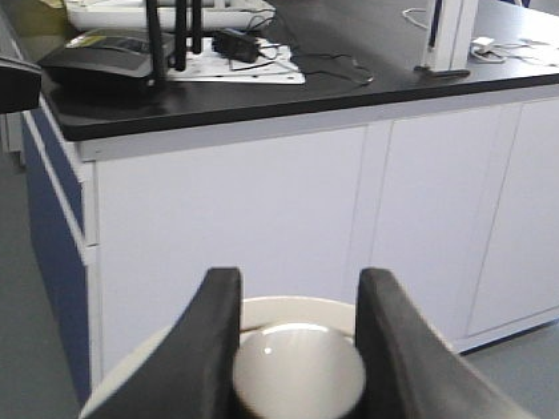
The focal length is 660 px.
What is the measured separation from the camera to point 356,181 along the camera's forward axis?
1268 mm

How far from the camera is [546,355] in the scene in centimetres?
176.0

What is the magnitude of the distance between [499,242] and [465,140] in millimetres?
345

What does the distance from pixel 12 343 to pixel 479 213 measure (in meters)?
1.179

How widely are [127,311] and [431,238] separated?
0.667 m

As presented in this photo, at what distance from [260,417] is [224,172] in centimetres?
102.8

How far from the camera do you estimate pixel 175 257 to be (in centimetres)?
116.2

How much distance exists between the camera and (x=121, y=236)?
109.8 cm

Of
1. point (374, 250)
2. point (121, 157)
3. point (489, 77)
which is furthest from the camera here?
point (374, 250)

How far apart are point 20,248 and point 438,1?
1.481 metres

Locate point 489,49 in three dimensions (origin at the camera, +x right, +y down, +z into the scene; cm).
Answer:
(48.0, -36.6, 146.9)

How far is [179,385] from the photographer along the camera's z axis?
0.084 m

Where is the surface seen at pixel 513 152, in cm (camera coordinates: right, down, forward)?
(51.5, -12.6, 143.0)

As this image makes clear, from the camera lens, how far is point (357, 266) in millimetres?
1380

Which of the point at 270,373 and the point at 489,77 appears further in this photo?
the point at 489,77

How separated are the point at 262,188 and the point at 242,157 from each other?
0.079 m

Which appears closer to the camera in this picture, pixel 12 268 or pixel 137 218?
pixel 137 218

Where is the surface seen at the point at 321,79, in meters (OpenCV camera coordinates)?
(0.080, -0.247, 1.225)

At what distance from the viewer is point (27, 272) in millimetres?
1962

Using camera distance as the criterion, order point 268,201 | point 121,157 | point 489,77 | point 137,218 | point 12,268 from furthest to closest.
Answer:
point 12,268 → point 489,77 → point 268,201 → point 137,218 → point 121,157

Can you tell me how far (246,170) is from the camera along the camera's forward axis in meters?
1.142

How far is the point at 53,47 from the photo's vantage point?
1231mm

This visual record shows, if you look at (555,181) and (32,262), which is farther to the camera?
(32,262)
